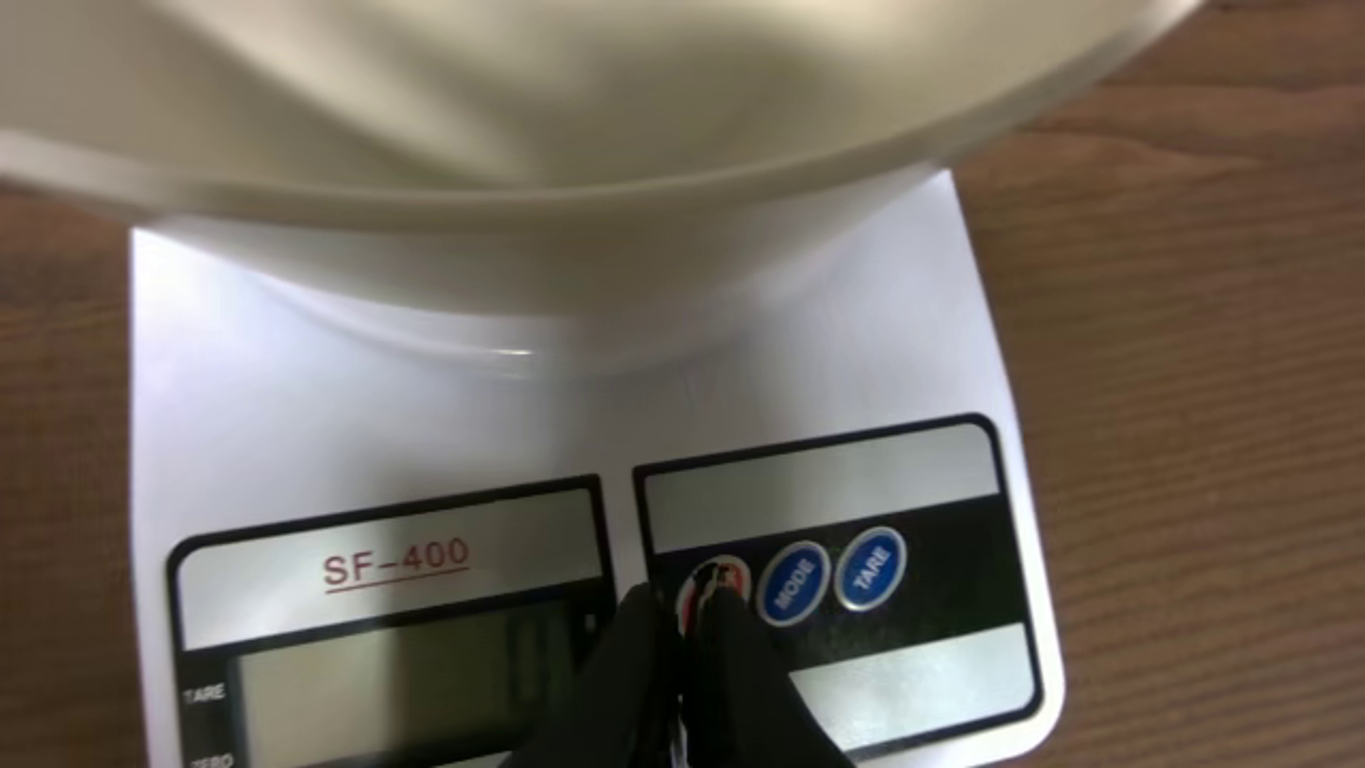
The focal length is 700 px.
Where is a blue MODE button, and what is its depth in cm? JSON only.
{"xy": [794, 583], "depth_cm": 12.0}
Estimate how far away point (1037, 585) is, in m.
0.126
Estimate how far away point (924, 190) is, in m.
0.136
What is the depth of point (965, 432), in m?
0.127
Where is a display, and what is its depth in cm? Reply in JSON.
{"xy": [438, 690], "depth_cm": 10.9}
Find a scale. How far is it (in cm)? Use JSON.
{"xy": [410, 510], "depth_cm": 11.2}
